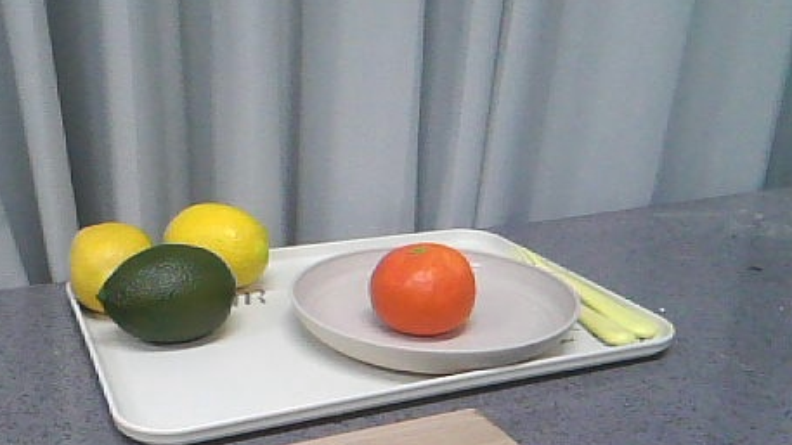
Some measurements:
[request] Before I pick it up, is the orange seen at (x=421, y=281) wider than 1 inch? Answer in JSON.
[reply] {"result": true}
